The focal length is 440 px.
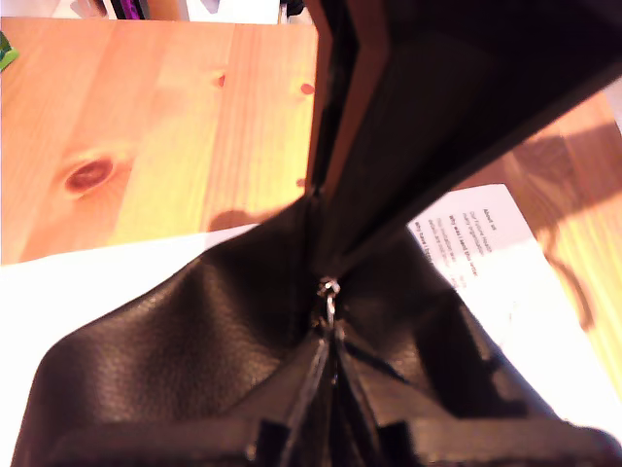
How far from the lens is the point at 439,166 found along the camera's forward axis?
0.330 feet

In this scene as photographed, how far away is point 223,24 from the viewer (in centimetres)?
35.0

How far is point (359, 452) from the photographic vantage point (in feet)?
0.311

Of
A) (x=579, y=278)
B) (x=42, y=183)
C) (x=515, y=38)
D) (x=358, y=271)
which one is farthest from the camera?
(x=42, y=183)

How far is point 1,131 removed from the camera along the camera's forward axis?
29.1cm

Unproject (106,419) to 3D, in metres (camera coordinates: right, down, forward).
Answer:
(-0.054, 0.046, 0.112)

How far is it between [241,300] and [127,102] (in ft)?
0.777

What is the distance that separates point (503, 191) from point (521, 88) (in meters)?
0.199

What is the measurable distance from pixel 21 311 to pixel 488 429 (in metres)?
0.248

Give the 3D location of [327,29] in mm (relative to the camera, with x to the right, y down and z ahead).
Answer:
(2, -50, 105)

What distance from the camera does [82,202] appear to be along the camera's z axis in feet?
0.871

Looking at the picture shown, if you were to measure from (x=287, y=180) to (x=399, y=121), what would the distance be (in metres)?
0.189

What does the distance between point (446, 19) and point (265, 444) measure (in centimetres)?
7.4

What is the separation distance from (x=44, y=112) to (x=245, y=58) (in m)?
0.144

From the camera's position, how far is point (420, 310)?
0.136m

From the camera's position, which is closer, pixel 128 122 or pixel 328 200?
pixel 328 200

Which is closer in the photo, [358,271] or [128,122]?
[358,271]

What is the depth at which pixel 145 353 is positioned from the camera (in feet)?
0.394

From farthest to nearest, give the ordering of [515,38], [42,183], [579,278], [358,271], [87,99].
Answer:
[87,99], [42,183], [579,278], [358,271], [515,38]

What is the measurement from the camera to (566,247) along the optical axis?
0.839ft

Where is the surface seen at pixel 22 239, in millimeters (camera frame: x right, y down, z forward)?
(-168, 1, 252)

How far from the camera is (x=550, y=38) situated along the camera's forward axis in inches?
3.24

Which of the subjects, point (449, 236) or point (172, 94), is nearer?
point (449, 236)
